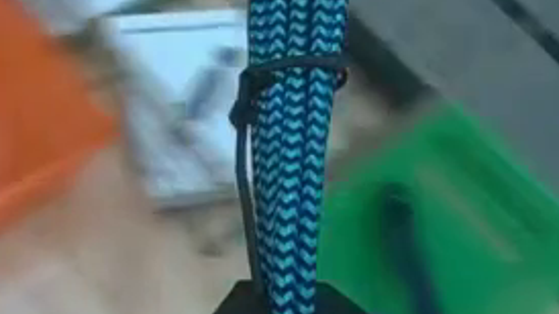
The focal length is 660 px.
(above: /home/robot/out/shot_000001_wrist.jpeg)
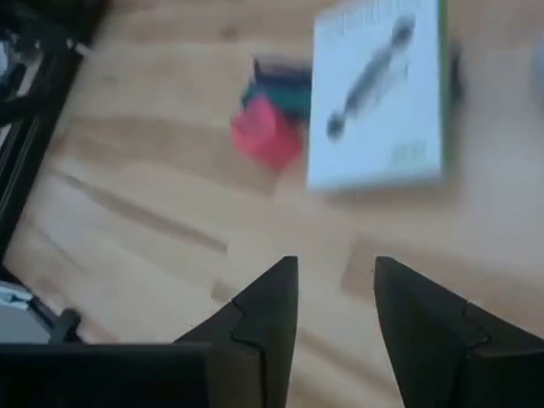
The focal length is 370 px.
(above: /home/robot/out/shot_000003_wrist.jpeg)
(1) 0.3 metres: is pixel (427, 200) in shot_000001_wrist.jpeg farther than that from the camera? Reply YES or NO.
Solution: YES
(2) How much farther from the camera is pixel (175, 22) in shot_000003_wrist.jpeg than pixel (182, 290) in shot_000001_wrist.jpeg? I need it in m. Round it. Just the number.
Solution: 0.09
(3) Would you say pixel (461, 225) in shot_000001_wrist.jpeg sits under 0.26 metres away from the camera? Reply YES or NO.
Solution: NO
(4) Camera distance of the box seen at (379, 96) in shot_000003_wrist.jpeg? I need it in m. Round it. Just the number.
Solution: 0.20
